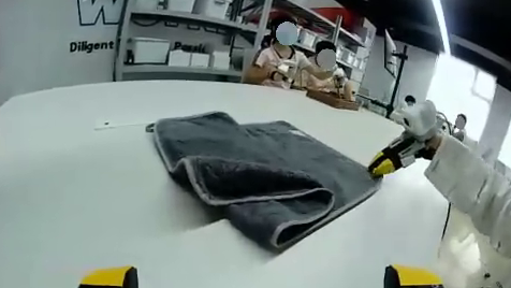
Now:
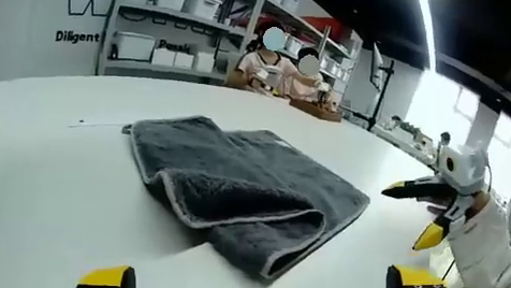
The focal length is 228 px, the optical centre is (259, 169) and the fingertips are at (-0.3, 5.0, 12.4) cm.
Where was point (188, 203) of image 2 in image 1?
[207, 184]
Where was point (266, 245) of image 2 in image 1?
[276, 217]
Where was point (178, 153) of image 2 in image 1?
[198, 144]
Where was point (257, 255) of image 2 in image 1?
[266, 225]
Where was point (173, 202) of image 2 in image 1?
[194, 184]
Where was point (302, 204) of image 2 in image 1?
[311, 184]
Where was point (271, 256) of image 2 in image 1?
[279, 225]
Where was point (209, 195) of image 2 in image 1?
[226, 176]
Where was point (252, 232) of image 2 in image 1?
[264, 208]
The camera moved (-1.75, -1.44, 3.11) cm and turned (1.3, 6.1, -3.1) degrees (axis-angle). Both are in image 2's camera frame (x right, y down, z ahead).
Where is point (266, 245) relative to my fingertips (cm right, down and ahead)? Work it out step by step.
In image 1: (276, 217)
Lens distortion: too large to triangulate
Estimated depth ≈ 20.6 cm
Right of the camera ≈ 0.7 cm
Down from the camera ≈ 7.2 cm
From the fingertips = (right, down, depth) - fingertips = (0.7, 7.2, 20.6) - (-0.3, 5.0, 12.4) = (1.0, 2.2, 8.2) cm
Would the fingertips close on that exact spot? no
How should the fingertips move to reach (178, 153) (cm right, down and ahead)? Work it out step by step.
In image 1: (198, 144)
Lens distortion: small
Corrected for the turn = (198, 144) rotated by (-1.3, -6.1, 3.1) degrees = (173, 144)
Disparity in y = 144 - 153 = -9 px, too small to triangulate
Estimated depth ≈ 32.8 cm
Right of the camera ≈ -12.1 cm
Down from the camera ≈ -2.4 cm
From the fingertips = (right, down, depth) - fingertips = (-12.1, -2.4, 32.8) - (-0.3, 5.0, 12.4) = (-11.8, -7.4, 20.4) cm
Would the fingertips close on that exact spot? no
